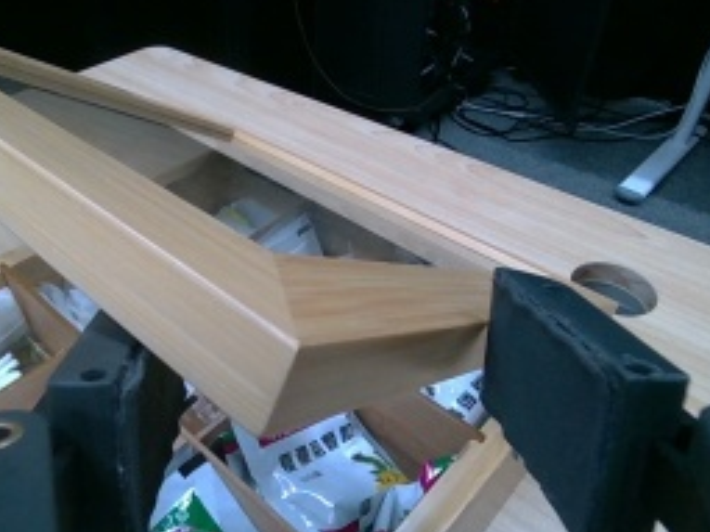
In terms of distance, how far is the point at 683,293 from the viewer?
0.396 m

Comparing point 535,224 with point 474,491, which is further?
point 535,224

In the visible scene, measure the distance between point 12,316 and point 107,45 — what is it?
1229mm

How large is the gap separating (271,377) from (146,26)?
1514 millimetres

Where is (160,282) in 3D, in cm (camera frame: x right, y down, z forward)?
(-2.5, 0.2, 7.5)

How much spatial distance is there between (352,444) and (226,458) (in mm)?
52

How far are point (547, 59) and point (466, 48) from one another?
0.910 ft

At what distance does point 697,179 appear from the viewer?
180.0 cm

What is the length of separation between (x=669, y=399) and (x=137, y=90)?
60.1 centimetres

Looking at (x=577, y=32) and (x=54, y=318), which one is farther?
(x=577, y=32)

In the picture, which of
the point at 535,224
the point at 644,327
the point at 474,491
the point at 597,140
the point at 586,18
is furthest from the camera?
the point at 597,140

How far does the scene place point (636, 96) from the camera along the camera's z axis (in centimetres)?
210.9

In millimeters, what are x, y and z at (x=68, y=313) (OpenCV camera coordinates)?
(-130, 22, 261)

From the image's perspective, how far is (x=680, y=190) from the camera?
175.4cm

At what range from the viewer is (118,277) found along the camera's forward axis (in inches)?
3.09

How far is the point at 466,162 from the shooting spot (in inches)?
19.92

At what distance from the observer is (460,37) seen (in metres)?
1.929

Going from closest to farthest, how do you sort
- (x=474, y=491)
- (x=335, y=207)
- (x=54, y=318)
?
(x=474, y=491) < (x=54, y=318) < (x=335, y=207)

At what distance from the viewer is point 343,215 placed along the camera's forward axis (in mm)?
315

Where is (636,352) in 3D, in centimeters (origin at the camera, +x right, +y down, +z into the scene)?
(3.3, 1.0, 7.7)

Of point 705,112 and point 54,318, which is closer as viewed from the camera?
point 54,318

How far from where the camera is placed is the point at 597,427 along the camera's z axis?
73 mm

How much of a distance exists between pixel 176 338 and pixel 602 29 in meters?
1.738
